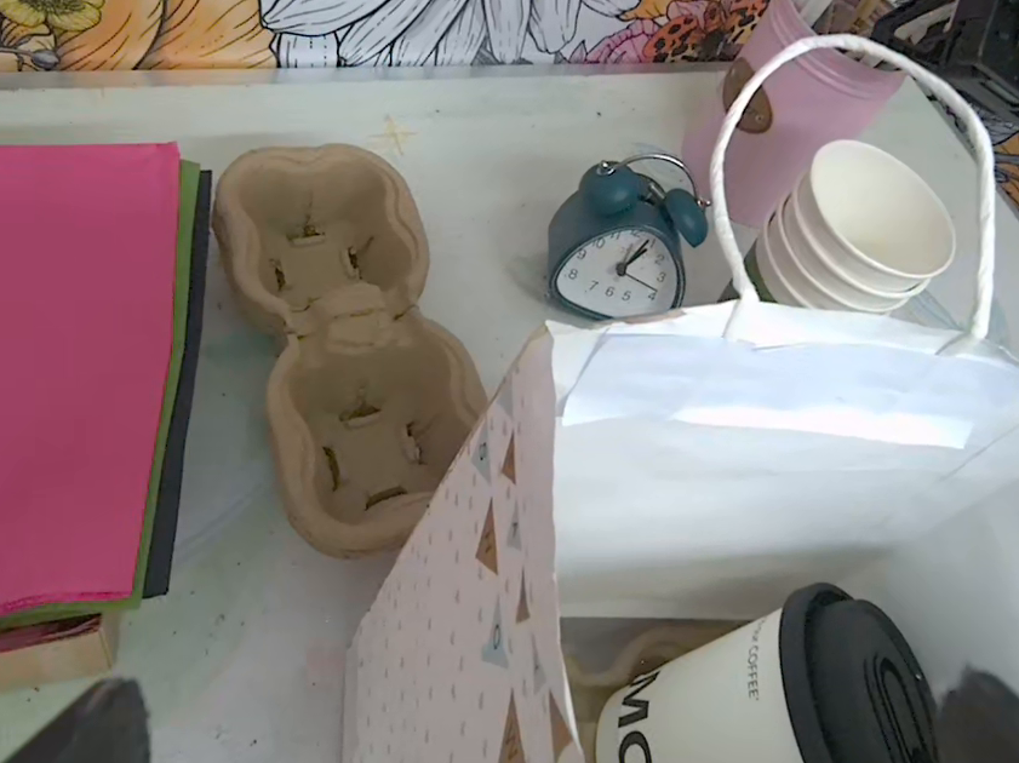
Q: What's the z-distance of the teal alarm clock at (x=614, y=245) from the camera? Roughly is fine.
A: 49 cm.
